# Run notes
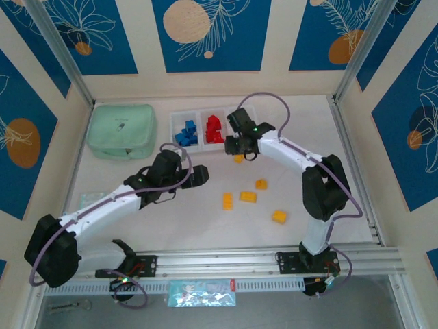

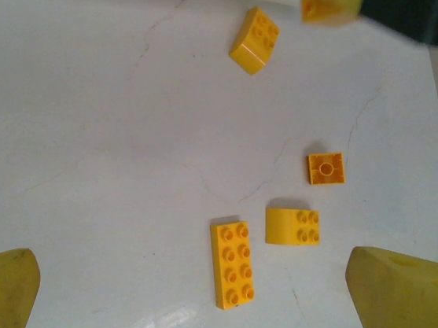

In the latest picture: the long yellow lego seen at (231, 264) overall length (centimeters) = 6.2
